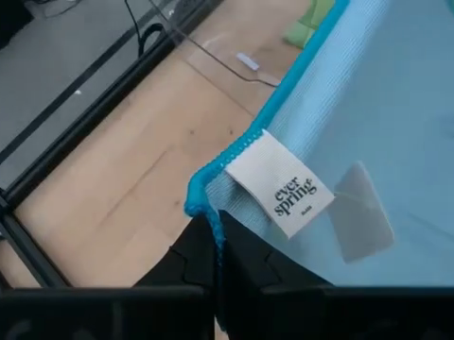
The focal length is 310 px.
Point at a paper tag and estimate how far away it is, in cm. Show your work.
Pixel: (284, 185)
Edges: (247, 148), (312, 217)
Size in pixels = √((312 − 247)² + (217 − 148)²) = 95 px
Real size ≈ 3.5 cm
Depth = focal length × real size / size in pixels = 310 × 3.5 / 95 = 11.4 cm
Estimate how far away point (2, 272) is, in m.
0.373
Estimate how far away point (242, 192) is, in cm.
11.3
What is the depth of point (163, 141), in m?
0.406
